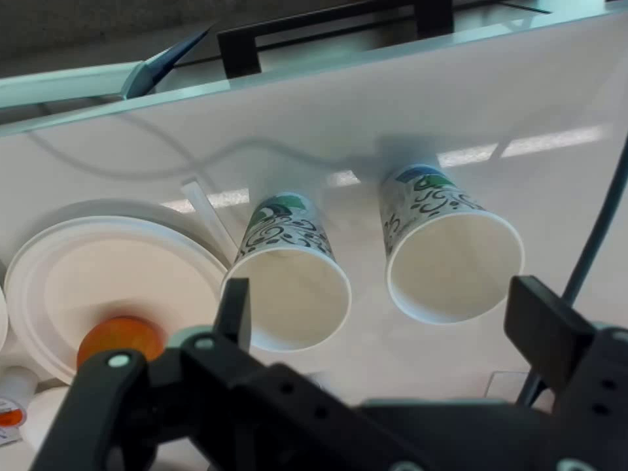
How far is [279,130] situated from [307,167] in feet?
0.125

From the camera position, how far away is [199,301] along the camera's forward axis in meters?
0.449

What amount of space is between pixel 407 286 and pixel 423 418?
0.242 metres

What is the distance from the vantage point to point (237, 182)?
39.1cm

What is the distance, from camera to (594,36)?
0.349 meters

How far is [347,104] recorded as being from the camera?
363 mm

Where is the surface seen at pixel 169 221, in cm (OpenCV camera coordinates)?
(-12.5, -1.2, 40.7)

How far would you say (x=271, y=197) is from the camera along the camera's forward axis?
15.62 inches

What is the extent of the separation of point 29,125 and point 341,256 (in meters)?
0.279

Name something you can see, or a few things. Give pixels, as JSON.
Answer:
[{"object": "black cord", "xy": [621, 182]}]

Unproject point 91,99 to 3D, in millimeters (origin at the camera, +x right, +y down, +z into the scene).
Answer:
(-186, -114, 394)

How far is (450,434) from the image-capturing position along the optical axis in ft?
0.291

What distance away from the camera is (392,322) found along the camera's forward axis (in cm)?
47.5

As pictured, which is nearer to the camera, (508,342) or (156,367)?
(156,367)

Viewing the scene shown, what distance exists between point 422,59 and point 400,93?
2.7cm

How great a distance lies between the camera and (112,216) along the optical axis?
393 mm

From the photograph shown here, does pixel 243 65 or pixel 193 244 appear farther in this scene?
pixel 243 65
